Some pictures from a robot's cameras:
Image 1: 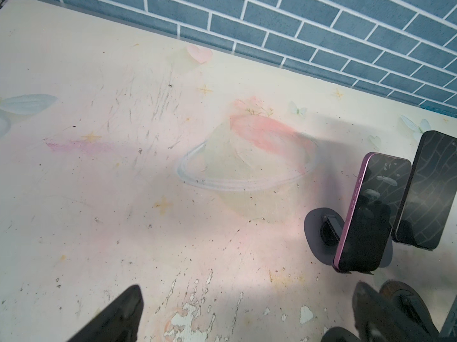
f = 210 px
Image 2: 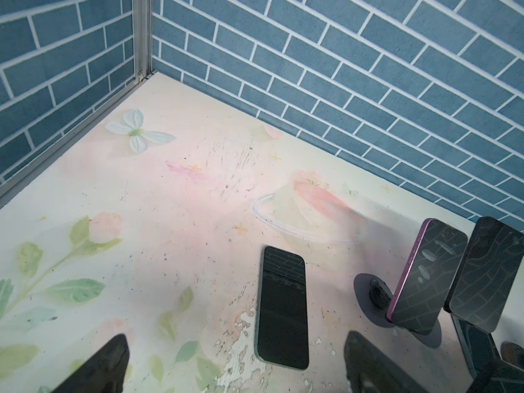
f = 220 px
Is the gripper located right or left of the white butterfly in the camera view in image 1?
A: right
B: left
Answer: A
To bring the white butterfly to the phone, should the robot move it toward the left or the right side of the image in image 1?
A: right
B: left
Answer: A
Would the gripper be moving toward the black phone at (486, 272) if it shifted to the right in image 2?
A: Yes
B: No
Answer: A
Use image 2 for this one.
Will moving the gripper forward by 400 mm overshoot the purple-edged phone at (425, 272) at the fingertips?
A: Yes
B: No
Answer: A
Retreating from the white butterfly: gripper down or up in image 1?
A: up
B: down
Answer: B
